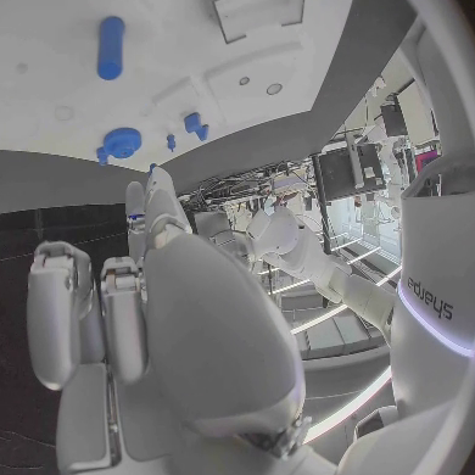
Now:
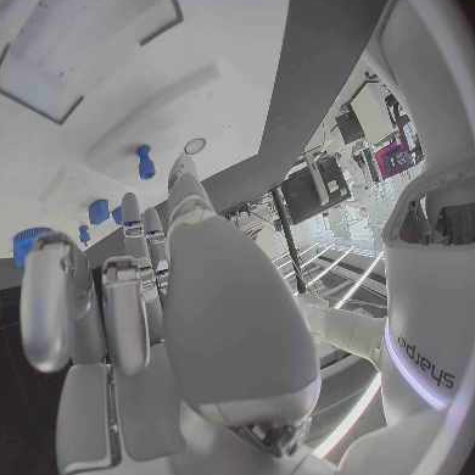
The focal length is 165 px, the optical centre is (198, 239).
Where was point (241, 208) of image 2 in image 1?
[281, 168]
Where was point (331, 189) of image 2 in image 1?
[368, 175]
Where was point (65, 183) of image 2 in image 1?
[184, 87]
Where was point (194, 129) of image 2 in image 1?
[277, 77]
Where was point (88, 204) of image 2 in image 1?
[186, 114]
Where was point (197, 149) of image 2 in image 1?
[275, 91]
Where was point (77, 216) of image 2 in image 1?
[171, 124]
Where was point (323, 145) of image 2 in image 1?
[364, 129]
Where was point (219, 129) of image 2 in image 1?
[291, 82]
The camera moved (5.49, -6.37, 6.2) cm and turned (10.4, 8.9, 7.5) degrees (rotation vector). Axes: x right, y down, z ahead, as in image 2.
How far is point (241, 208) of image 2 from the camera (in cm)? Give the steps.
In image 1: (281, 168)
Lens distortion: too large to triangulate
Depth: about 64.8 cm
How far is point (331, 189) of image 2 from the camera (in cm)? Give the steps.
In image 1: (368, 175)
Lens distortion: too large to triangulate
Depth: about 103.2 cm
